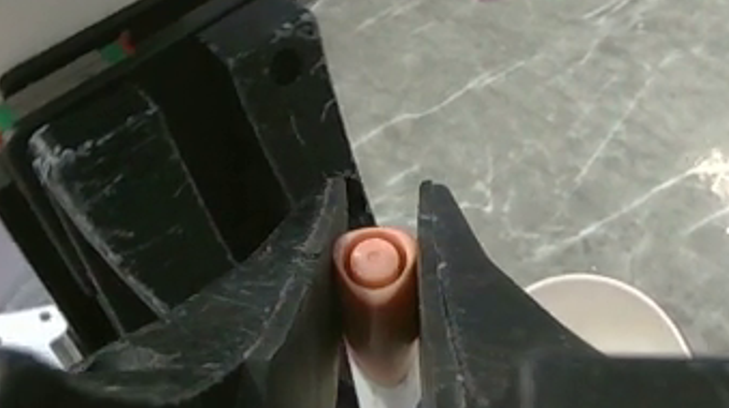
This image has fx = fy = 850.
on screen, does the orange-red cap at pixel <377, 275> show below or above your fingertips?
below
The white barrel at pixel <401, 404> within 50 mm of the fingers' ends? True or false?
true
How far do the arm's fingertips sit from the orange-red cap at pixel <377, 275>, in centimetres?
3.2 cm
